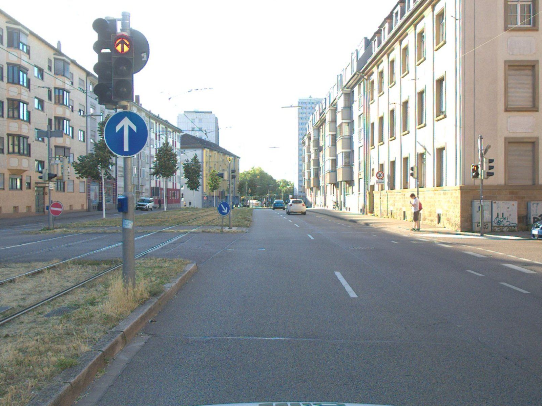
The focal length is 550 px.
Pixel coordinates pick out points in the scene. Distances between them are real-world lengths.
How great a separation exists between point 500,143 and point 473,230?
406cm

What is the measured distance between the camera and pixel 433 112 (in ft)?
95.2

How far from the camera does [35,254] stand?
1434cm

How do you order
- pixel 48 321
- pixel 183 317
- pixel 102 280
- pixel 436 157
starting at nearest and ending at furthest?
pixel 48 321 → pixel 183 317 → pixel 102 280 → pixel 436 157

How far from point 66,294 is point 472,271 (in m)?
8.24

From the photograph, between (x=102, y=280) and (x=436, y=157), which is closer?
(x=102, y=280)

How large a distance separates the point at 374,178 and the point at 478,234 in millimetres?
20269

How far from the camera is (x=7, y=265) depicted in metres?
12.2

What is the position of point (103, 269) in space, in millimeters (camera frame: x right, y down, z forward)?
(-3570, 1353, 11695)

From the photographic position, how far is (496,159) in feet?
82.4

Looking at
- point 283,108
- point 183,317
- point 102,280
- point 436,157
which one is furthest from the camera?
point 283,108

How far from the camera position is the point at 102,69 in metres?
7.16

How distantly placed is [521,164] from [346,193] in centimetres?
3178

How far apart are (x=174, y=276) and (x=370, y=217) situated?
3078 centimetres

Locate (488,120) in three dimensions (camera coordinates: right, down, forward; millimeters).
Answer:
(10025, -3611, 25119)

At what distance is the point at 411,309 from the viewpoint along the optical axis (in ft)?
25.3

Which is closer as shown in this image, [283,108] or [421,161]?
[421,161]

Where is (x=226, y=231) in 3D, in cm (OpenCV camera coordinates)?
(-196, 121, 2402)

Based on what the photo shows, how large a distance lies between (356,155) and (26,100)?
29109mm

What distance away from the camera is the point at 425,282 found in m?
10.3

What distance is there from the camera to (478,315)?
740cm

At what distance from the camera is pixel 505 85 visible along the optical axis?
25135 mm
